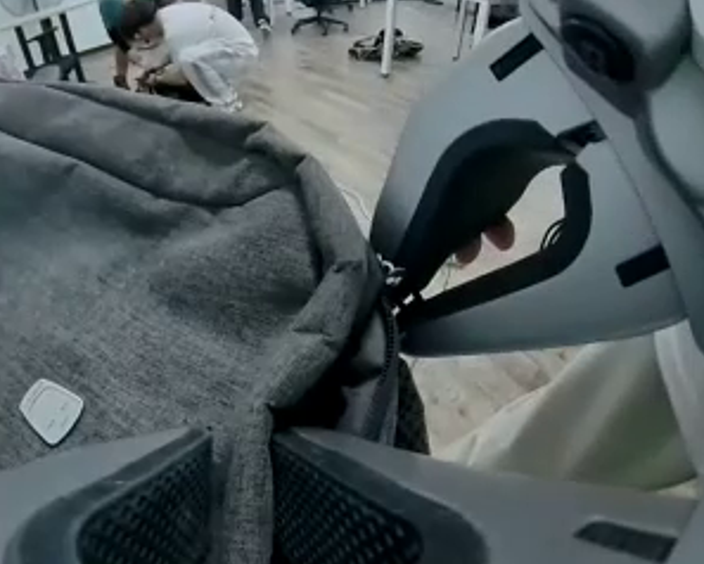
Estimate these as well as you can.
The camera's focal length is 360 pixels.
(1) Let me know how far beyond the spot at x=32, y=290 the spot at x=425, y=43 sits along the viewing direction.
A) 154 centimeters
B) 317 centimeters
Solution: B) 317 centimeters
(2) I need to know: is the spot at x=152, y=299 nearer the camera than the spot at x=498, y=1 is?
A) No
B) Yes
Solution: B) Yes
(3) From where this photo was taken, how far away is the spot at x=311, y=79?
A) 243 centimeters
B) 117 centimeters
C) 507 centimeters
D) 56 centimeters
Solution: A) 243 centimeters
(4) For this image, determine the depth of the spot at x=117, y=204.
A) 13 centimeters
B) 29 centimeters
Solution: A) 13 centimeters
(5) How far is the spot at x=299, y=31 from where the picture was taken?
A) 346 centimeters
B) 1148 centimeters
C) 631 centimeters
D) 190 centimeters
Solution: A) 346 centimeters
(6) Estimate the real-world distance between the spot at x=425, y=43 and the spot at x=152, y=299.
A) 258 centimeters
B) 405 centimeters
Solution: B) 405 centimeters
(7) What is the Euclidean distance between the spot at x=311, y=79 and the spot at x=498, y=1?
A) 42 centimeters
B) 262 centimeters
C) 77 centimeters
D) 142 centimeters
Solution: D) 142 centimeters
